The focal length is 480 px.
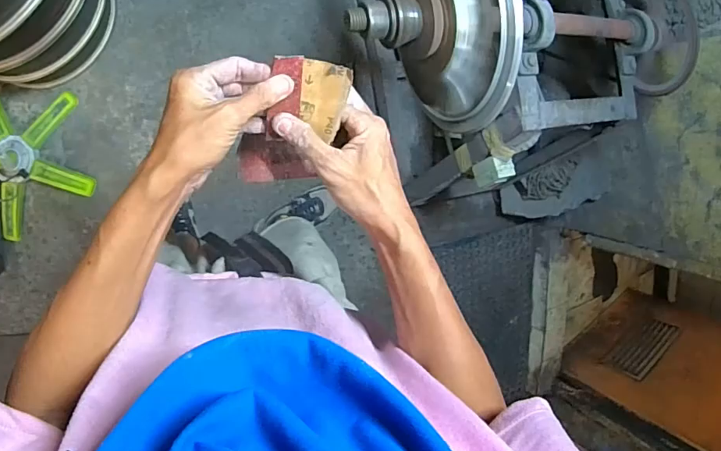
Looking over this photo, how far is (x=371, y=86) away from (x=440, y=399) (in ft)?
3.979

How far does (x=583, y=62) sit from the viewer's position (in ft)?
4.249

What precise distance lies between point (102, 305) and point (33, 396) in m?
0.096

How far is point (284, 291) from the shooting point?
0.460 m

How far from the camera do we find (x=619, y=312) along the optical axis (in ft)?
6.121

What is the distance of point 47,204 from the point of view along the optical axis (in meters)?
1.130

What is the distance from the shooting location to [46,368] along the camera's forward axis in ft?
0.973

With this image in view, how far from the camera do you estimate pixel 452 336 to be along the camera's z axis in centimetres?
40.9

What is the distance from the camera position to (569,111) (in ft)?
2.921

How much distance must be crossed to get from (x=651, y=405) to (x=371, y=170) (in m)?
1.502

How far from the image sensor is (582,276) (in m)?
1.860

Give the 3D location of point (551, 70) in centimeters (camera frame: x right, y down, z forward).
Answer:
(66.0, -49.0, 145.0)

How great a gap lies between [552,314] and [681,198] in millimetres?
745

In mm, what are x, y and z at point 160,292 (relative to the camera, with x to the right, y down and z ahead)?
(-186, 66, 421)

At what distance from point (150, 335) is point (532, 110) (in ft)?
2.475

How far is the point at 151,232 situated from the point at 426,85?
0.538 m

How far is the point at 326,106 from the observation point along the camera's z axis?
1.332ft

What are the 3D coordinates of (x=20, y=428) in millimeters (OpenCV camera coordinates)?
(-216, 144, 239)
